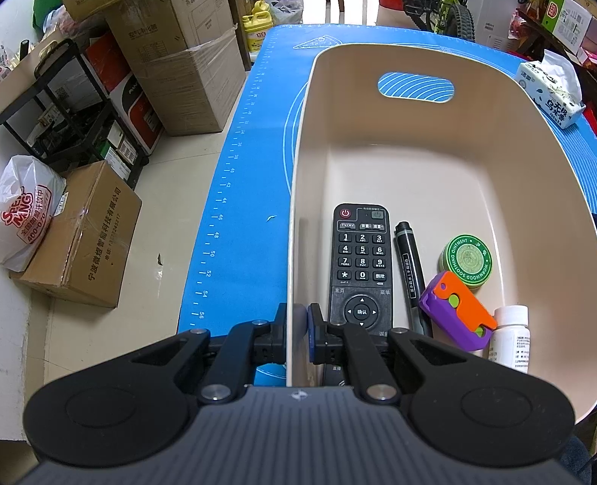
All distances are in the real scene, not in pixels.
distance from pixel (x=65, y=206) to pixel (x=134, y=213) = 24.8 cm.
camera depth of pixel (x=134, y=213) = 82.8 cm.
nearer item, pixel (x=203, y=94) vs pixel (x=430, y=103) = Pixel (x=430, y=103).
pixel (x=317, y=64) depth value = 18.7 cm.
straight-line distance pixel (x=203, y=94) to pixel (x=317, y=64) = 79.3 cm.
